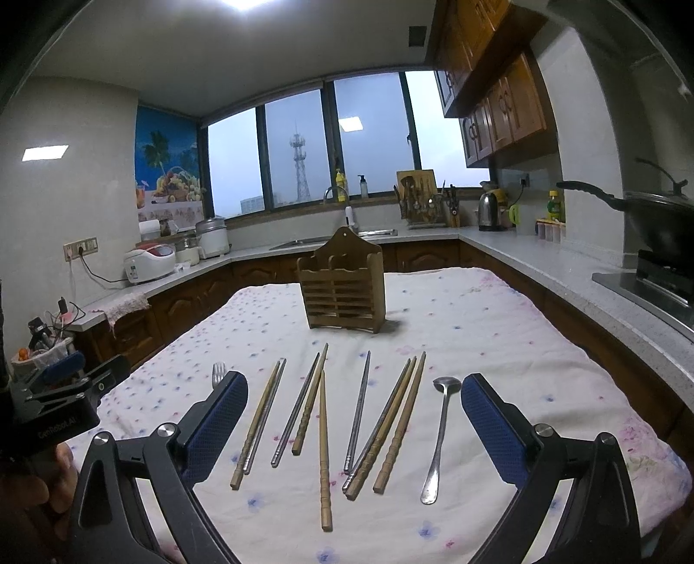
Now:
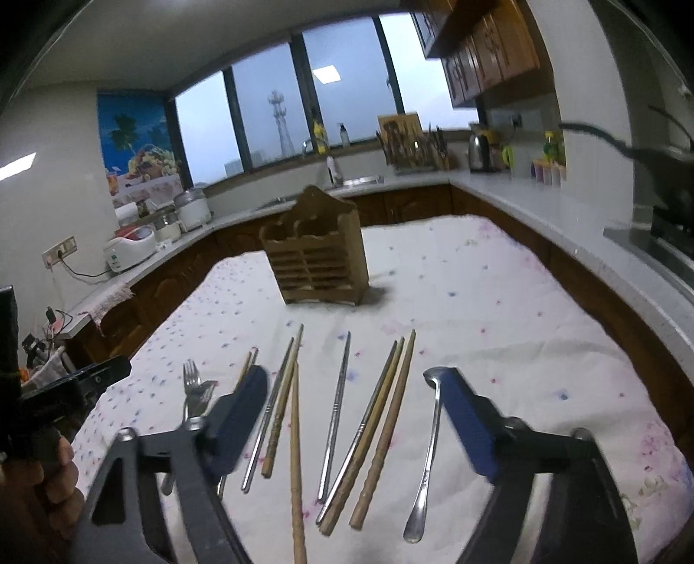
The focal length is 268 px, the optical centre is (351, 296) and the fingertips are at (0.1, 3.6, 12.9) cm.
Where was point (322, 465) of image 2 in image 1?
[348, 444]
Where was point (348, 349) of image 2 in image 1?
[368, 363]
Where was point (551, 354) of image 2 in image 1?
[539, 370]
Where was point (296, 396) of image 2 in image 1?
[323, 395]
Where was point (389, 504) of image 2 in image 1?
[406, 474]
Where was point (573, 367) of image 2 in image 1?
[557, 379]
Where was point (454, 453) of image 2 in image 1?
[459, 436]
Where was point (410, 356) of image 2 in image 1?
[421, 369]
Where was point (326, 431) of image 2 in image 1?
[352, 419]
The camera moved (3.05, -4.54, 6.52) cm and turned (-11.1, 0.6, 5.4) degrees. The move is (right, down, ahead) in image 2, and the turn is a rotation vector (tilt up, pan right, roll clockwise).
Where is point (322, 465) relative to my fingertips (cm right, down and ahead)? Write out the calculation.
Same point in image 1: (348, 444)
Lens distortion: too large to triangulate
Estimated depth ~ 19.6 cm
Right of the camera ~ -2.5 cm
Down from the camera ~ 14.5 cm
From the fingertips = (right, down, depth) - fingertips = (-2.5, 14.5, 19.6) - (0.1, 3.6, 12.9) = (-2.6, 10.9, 6.7) cm
Would closing now pinch that exact spot? no
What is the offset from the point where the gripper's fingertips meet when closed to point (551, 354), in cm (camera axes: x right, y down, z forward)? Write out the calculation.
Same point in image 1: (539, 370)
Lens distortion: large, but it has little effect on this depth
Corrected for the turn = (539, 370) rotated by (11.1, -0.6, -5.4) degrees = (533, 299)
Shift in y = 299 - 354 = -55 px
Pixels from centre = 299 - 296 = 3 px
Depth = (focal length * move down - pixels from centre * move ahead) / shift = (268 * (-4.54) - 3 * 6.52) / (-55) = (-1216.72 - 19.56) / (-55) = -1236.28 / (-55) = 22.5 cm
Right of the camera ~ 21.7 cm
Down from the camera ~ 6.3 cm
From the fingertips = (right, down, depth) - fingertips = (21.7, 6.3, 22.5) - (0.1, 3.6, 12.9) = (21.6, 2.7, 9.6) cm
Would closing now pinch that exact spot? no
